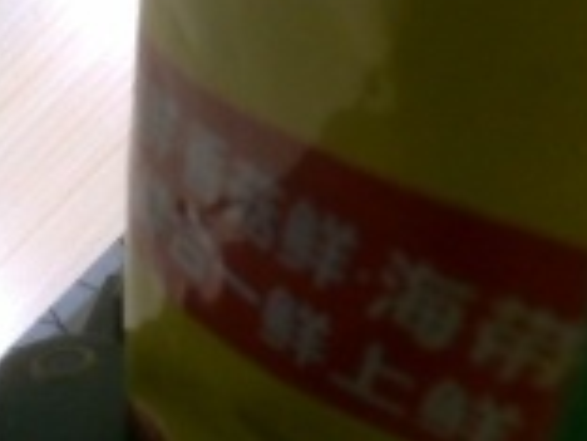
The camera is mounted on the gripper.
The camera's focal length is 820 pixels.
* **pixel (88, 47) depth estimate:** 14 inches
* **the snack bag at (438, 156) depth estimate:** 2 inches
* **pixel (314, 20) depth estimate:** 2 inches
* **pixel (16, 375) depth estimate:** 3 inches
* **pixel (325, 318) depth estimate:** 2 inches
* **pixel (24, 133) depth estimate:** 15 inches
